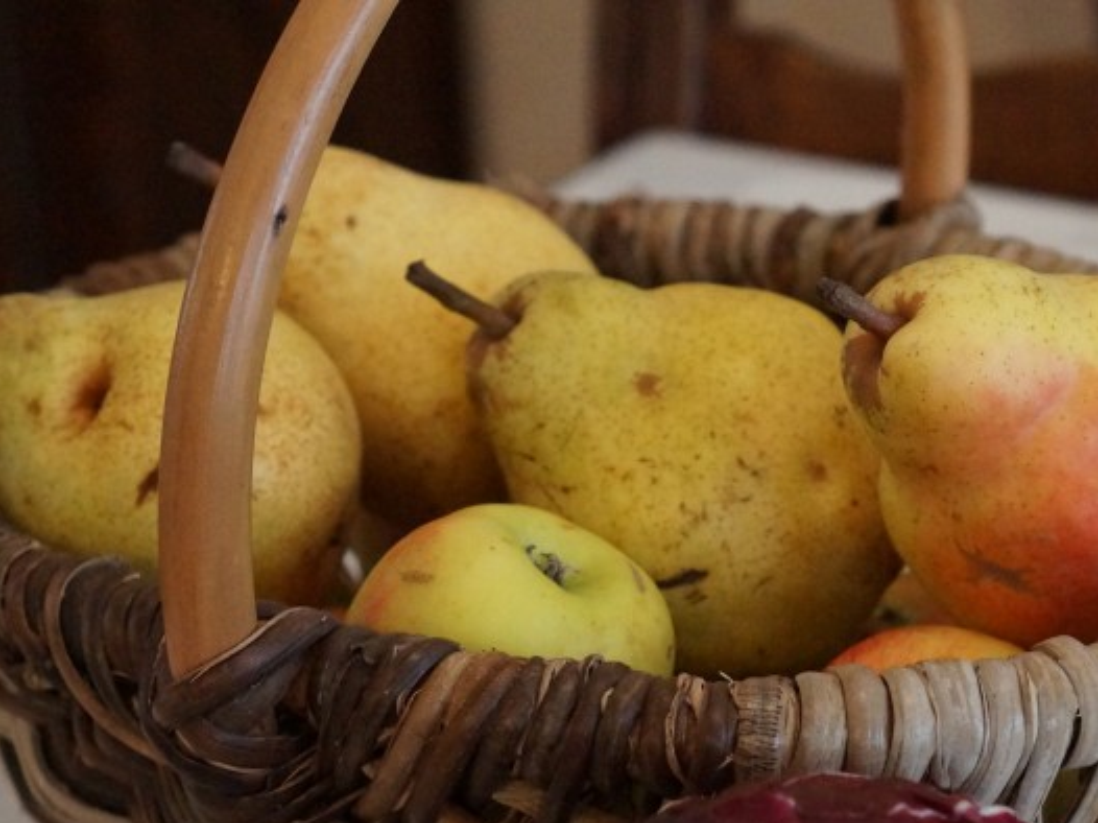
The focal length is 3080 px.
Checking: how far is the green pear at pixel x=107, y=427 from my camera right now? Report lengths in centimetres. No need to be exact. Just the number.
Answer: 63
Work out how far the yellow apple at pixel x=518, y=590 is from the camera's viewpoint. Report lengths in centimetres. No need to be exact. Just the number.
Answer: 58
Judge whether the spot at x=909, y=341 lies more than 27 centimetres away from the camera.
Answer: Yes.
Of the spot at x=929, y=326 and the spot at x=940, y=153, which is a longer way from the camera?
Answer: spot at x=940, y=153
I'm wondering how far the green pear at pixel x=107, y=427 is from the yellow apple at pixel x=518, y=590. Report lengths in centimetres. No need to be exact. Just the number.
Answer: 11
